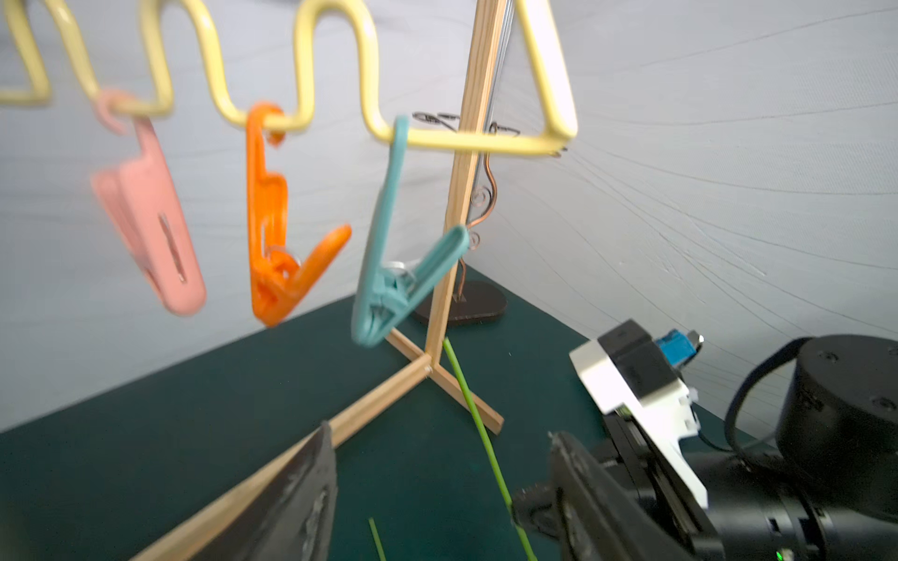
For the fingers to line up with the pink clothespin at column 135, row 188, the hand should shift 11 centimeters left.
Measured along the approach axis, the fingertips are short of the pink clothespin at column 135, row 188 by 5 centimeters.
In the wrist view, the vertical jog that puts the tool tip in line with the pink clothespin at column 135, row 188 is 6 centimeters up.
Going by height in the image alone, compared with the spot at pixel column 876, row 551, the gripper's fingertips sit higher.
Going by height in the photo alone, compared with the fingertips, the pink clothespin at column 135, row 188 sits higher.
